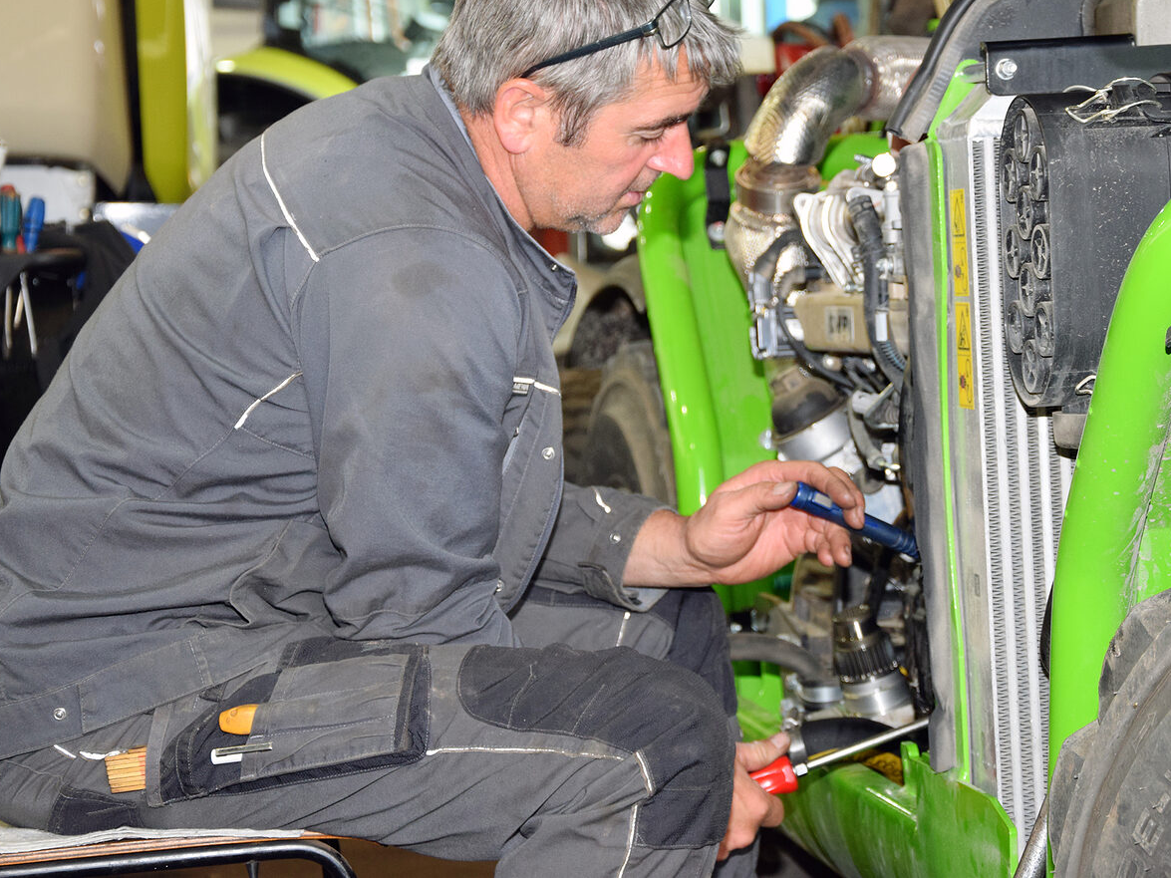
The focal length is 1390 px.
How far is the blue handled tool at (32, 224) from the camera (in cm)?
344.1
